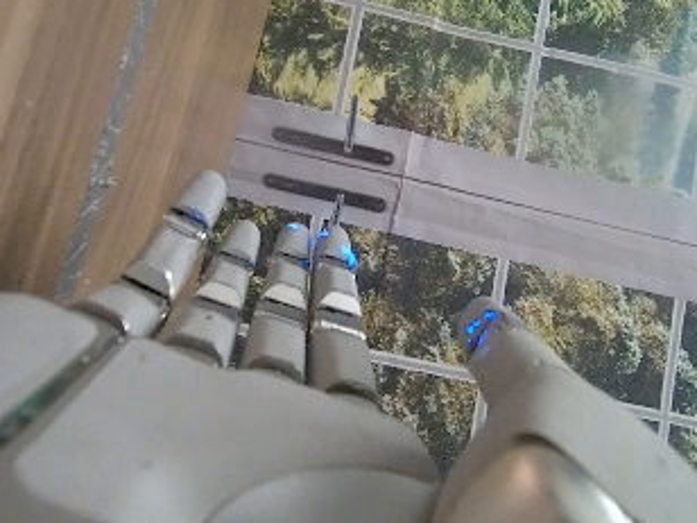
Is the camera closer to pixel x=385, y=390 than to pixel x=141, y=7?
Nope
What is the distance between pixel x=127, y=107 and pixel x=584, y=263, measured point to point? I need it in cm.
Approximately 45.3 cm
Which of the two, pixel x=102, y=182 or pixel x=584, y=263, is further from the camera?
Pixel x=584, y=263
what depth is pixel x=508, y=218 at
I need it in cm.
Approximately 51.8 cm
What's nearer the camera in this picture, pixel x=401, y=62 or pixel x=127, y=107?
Pixel x=127, y=107
